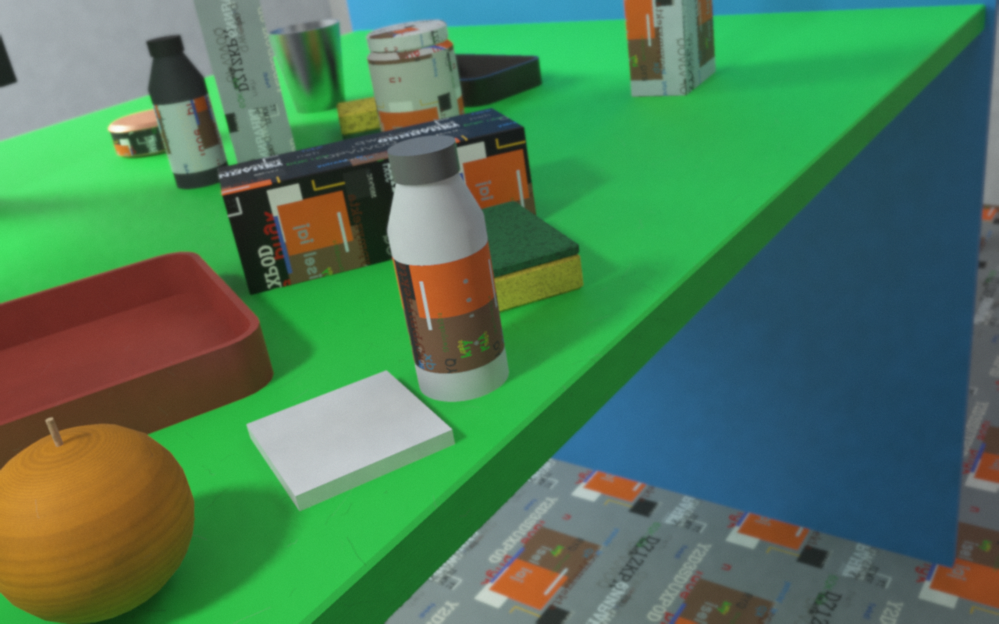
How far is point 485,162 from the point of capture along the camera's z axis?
2.001ft

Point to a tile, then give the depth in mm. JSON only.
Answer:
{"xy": [347, 438], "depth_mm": 407}

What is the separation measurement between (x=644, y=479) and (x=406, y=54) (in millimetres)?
1103

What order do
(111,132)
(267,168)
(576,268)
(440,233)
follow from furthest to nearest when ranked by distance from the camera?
(111,132)
(267,168)
(576,268)
(440,233)

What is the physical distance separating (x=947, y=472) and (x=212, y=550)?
1.267m

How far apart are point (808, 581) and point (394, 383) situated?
1193 millimetres

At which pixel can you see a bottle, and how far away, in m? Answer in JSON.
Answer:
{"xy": [184, 115], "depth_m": 0.822}

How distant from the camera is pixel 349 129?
0.924 m

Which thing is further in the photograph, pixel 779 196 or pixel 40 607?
pixel 779 196

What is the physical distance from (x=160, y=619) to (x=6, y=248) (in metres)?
0.543

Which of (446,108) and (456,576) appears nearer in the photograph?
(446,108)

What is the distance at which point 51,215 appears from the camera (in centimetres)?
83.7

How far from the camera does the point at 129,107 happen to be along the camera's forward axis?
128.8 cm

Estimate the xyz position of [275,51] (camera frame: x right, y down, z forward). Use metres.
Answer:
(-0.251, -0.292, 1.052)

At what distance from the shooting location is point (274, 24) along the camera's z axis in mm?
4083

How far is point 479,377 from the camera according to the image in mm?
435

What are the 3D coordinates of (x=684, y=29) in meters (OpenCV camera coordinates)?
(0.173, -0.263, 0.876)

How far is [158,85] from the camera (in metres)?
0.813

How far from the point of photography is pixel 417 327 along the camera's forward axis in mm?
428
